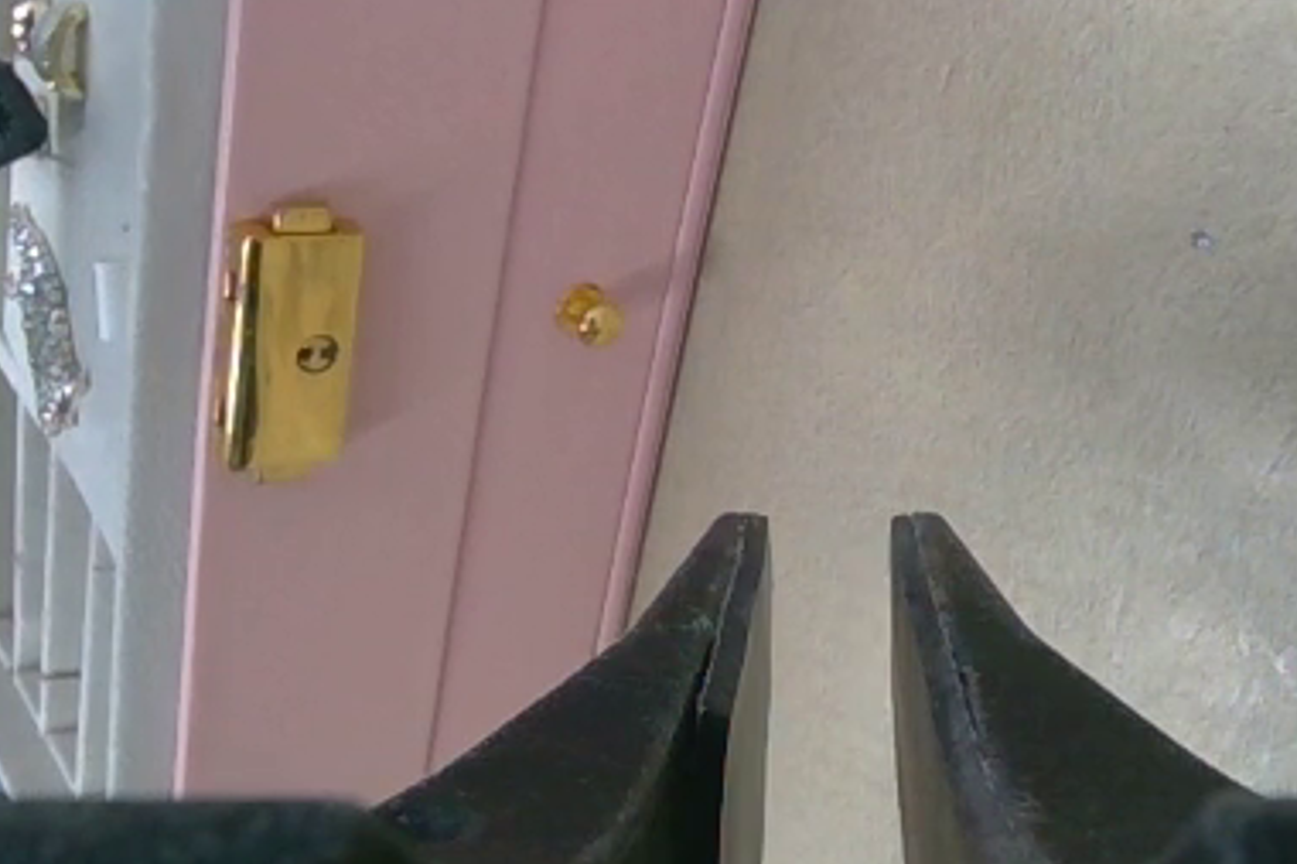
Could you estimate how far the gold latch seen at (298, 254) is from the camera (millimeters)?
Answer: approx. 183 millimeters
